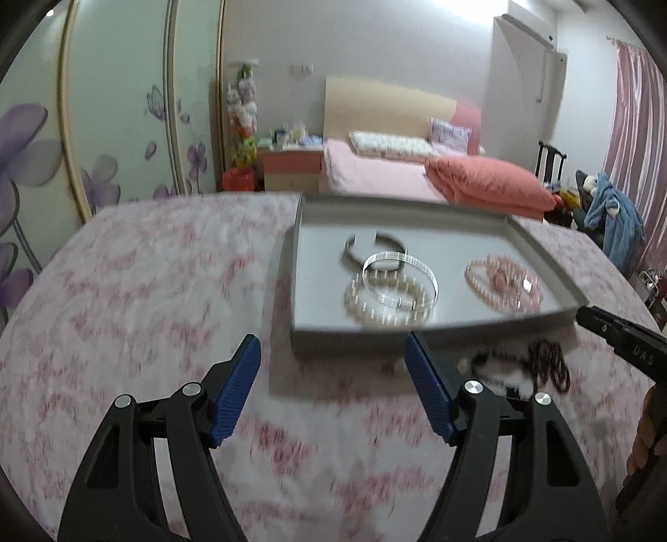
How far from the spot at [231, 173] is the spot at [388, 476] (millimeters)?
Answer: Looks like 2070 mm.
camera to the spot at [388, 476] distance pls
I need it in millimeters.
Answer: Somewhere near 110 mm.
I'd like the distance from the camera to the spot at [373, 383]. I need it in millimeters.
Answer: About 160 mm.
